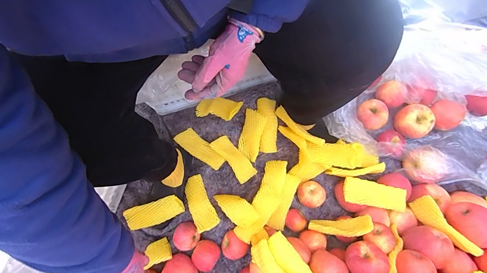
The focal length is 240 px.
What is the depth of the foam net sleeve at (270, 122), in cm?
66.9
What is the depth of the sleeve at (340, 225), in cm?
58.7
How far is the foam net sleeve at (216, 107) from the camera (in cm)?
69.8
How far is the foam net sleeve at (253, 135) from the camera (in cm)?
67.4
